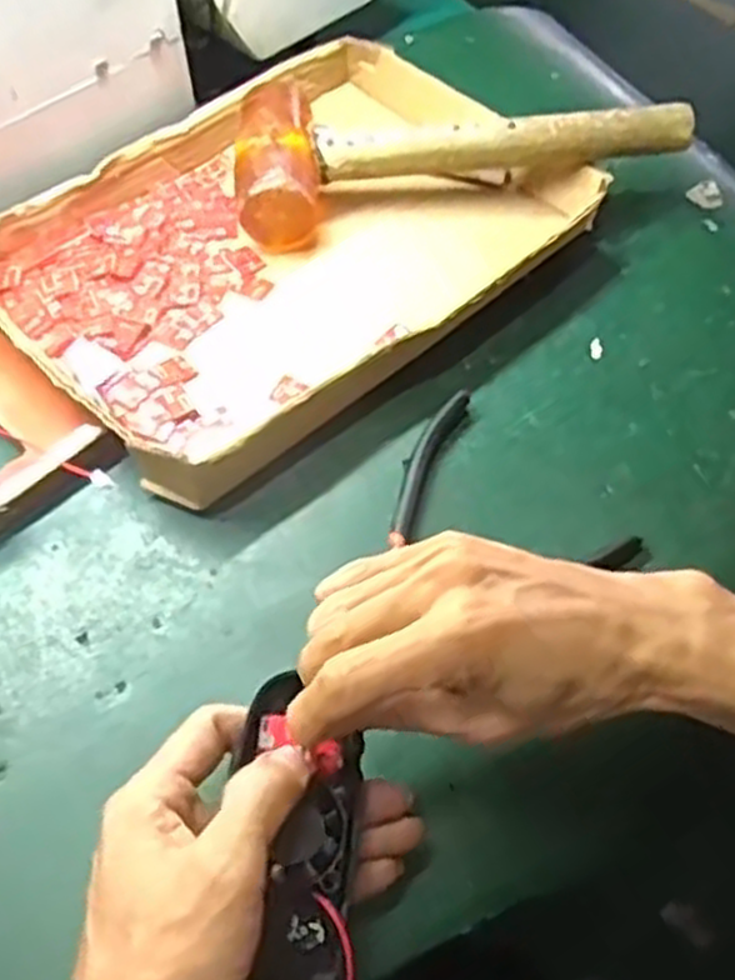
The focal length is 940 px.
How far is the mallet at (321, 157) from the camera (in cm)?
58.7
